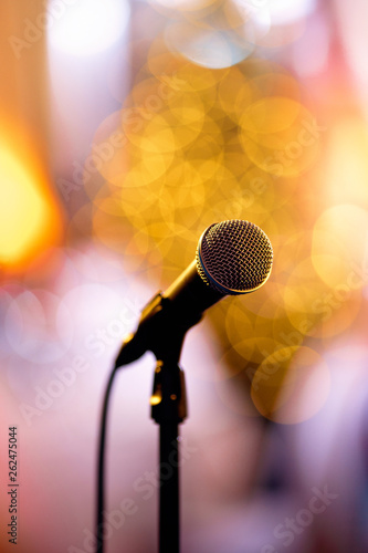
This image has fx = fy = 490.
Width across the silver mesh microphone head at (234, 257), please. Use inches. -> 1.9 inches
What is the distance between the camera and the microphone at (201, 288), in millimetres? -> 327 millimetres
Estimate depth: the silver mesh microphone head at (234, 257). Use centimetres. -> 31.4 centimetres
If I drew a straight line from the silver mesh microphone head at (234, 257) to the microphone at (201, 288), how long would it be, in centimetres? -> 3.2 centimetres
